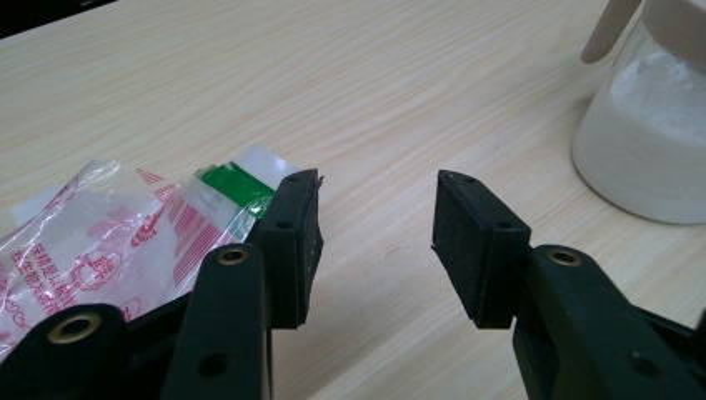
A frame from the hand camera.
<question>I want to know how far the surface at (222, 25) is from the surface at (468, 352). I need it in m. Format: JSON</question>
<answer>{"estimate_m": 0.336}</answer>
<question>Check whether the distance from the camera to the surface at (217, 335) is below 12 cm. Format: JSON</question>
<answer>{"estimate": true}</answer>
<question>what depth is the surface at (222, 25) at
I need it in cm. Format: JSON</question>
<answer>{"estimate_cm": 33.3}</answer>
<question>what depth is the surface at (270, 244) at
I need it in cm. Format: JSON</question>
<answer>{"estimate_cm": 7.7}</answer>
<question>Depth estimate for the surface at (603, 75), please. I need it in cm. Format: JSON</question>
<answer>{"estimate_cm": 24.4}</answer>
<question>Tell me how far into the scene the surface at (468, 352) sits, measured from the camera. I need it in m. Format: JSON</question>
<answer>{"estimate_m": 0.151}</answer>
